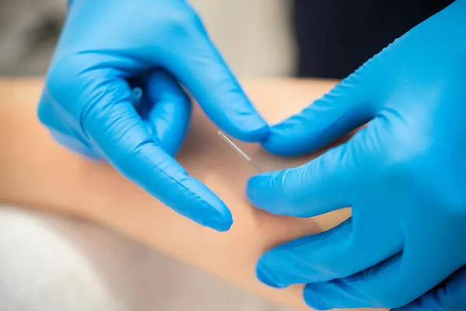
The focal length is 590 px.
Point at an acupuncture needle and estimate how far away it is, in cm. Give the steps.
Pixel: (240, 152)
Endpoints: (218, 131), (262, 172)
Size in the image = sqrt((262 - 218)^2 + (172 - 131)^2) = 60 px
True size: about 2.7 cm
Depth = focal length * true size / size in the image = 590 * 2.7 / 60 = 26.6 cm
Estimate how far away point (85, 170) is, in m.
0.29
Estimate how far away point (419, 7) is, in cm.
31.1
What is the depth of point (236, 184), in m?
0.27
